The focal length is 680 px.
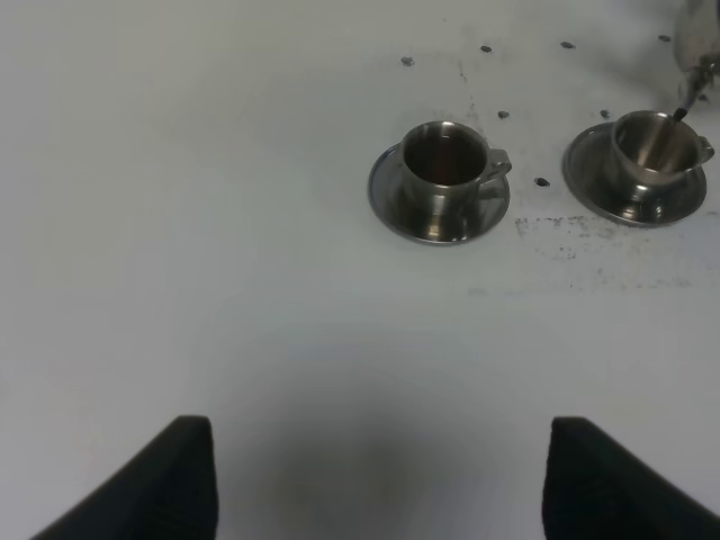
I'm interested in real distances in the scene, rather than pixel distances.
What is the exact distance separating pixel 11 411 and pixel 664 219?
0.395 m

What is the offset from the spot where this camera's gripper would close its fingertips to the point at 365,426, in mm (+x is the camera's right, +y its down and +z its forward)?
(-4, 50, 235)

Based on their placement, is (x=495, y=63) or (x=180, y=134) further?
(x=495, y=63)

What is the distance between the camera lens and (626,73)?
0.524 metres

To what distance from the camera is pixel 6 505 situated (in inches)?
12.97

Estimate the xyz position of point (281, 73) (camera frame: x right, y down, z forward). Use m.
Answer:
(-0.063, -0.150, 0.512)

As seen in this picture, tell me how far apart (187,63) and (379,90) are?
5.74 inches

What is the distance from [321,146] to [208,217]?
0.310ft

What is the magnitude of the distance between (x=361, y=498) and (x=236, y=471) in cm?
24.3

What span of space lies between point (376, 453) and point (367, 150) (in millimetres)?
215

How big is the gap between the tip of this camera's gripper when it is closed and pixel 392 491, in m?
0.230

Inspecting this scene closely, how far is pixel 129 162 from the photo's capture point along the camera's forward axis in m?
0.457

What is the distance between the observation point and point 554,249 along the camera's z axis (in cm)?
42.9

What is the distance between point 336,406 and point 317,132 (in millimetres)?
206

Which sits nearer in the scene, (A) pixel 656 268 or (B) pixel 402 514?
(B) pixel 402 514

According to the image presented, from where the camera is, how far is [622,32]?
0.552 m

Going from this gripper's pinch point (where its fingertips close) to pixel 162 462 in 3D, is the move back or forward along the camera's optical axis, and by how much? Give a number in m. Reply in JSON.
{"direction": "back", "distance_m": 0.025}

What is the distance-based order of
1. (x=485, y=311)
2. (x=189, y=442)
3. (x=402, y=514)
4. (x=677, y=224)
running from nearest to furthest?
(x=189, y=442) → (x=402, y=514) → (x=485, y=311) → (x=677, y=224)

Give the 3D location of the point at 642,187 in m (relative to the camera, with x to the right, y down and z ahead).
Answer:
(0.174, -0.055, 0.432)

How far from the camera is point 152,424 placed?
355mm

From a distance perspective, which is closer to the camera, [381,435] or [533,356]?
[381,435]

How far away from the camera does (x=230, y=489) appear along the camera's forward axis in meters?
0.106

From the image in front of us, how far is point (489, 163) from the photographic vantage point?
41.6 centimetres

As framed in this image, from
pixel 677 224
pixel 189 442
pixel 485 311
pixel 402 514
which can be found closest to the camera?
pixel 189 442

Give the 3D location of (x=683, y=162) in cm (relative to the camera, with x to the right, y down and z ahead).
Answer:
(19.6, -6.9, 42.7)

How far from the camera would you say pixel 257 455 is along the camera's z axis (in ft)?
1.139

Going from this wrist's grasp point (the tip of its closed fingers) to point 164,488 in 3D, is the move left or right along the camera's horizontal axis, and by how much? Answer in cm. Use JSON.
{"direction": "left", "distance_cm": 3.1}
